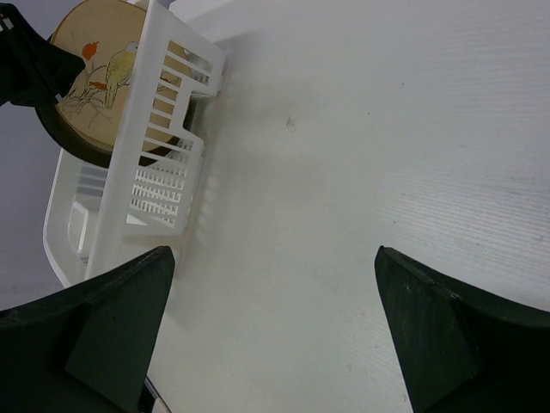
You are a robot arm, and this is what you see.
The straight-line distance between the surface at (470, 218) and the tan plate at (94, 69) is 18.6 inches.
The depth at the tan plate at (94, 69) is 17.6 inches.
Measured from the camera, the surface at (212, 317) is 18.1 inches away.
In terms of distance to the camera, between the surface at (470, 218) and the surface at (133, 222) the larger belongs to the surface at (133, 222).
The surface at (197, 69) is at a depth of 18.8 inches.
Between the surface at (484, 280) and the surface at (341, 70), the one more in the foreground is the surface at (484, 280).
Looking through the camera, the surface at (505, 19) is about 10.1 inches away.
